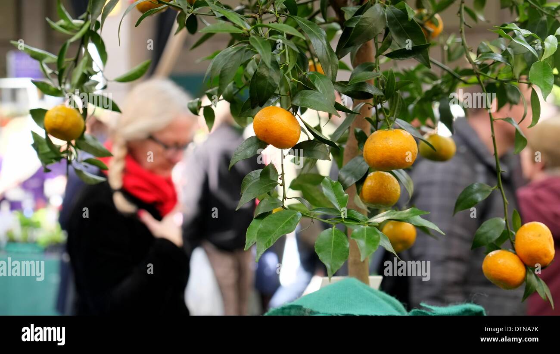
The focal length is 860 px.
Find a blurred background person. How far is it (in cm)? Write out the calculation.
Location: (128, 194)
Edge pixels: (117, 311), (158, 79)
Apparent span = √((158 - 117)² + (311 - 79)²) = 236 px
Real span ≈ 52.6 cm
Depth = focal length · real span / apparent span = 860 · 52.6 / 236 = 191.7 cm
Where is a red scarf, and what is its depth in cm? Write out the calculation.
Location: (146, 184)
Edge pixels: (105, 147), (174, 206)
Apparent span = √((174 - 105)² + (206 - 147)²) = 91 px
Real span ≈ 20.8 cm
Depth = focal length · real span / apparent span = 860 · 20.8 / 91 = 196.6 cm
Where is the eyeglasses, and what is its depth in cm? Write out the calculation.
Location: (168, 146)
Edge pixels: (147, 138), (184, 149)
Apparent span = √((184 - 147)² + (149 - 138)²) = 39 px
Real span ≈ 9.1 cm
Depth = focal length · real span / apparent span = 860 · 9.1 / 39 = 200.7 cm
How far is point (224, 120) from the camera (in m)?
2.386
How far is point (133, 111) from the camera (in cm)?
202.9
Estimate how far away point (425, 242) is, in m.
1.893
